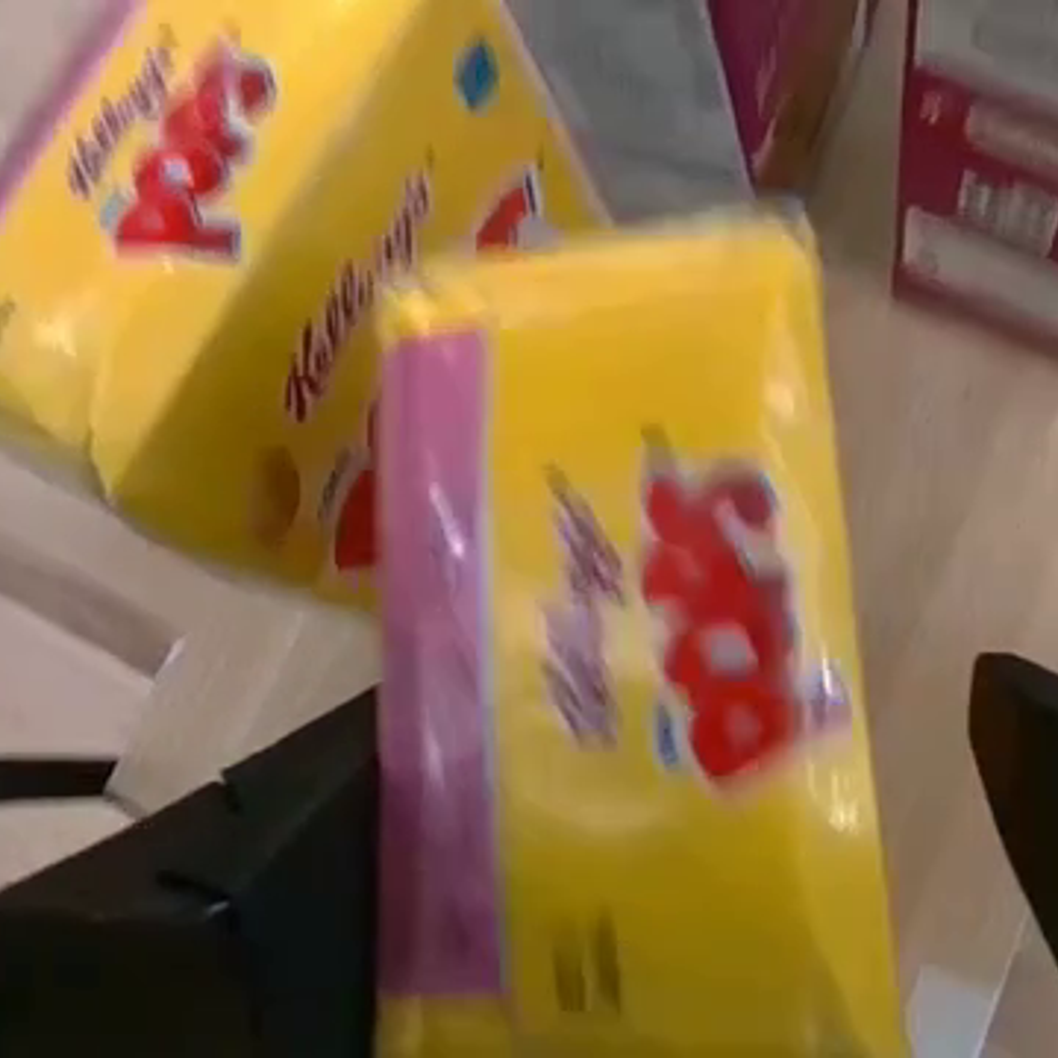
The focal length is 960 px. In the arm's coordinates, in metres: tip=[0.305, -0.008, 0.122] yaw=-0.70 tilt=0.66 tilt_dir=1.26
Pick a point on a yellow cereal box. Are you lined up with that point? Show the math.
Yellow cereal box: pixel (633, 636)
Where the gripper would land if lowered vertically: (728, 693)
Error right in the picture ≈ 0.000 m
Error up in the picture ≈ 0.001 m
Picture right, in the arm's axes = (cos(yaw), sin(yaw)) = (cos(-0.70), sin(-0.70)) = (0.765, -0.644)
Picture up, in the arm's axes = (-sin(yaw), cos(yaw)) = (0.644, 0.765)
Move = error right * picture right + error up * picture up = 0.000 * (0.765, -0.644) + 0.001 * (0.644, 0.765) = (0.001, 0.001) m
Goal = tip + move = (0.305, -0.008) + (0.001, 0.001) = (0.306, -0.007) m
Distance to move = sqrt(0.001^2 + 0.001^2) = 0.001 m
Lined up (within 0.02 m)? 0.001 < 0.02, so yes
